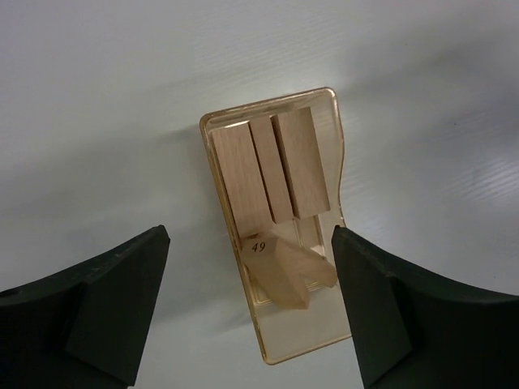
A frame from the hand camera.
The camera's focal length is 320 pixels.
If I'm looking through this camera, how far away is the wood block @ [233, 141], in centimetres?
20.5 centimetres
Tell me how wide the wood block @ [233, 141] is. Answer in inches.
0.9 inches
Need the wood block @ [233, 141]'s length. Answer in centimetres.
7.1 centimetres
